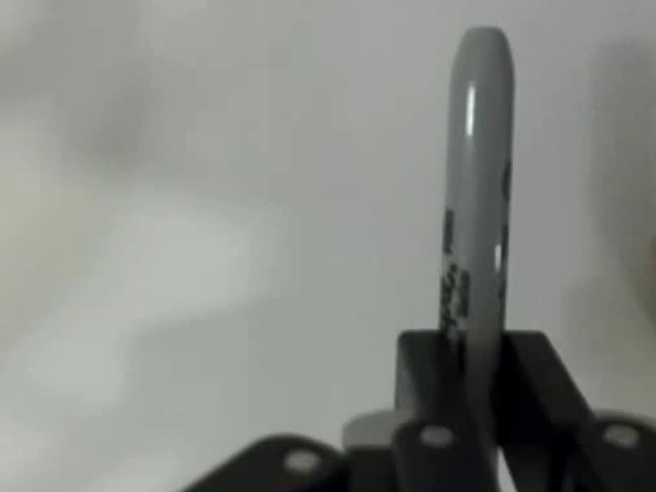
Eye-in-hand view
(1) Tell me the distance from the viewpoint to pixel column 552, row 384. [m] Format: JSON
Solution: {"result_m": 0.147}
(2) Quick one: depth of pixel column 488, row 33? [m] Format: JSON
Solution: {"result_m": 0.168}
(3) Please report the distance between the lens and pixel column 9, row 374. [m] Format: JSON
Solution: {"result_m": 0.225}
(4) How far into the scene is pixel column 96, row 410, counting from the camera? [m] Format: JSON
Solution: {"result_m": 0.228}
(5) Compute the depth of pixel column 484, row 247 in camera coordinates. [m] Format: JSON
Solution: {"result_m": 0.166}
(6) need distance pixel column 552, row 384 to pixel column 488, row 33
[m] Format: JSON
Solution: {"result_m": 0.062}
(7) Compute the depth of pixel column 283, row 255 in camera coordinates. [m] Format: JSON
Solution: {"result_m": 0.218}
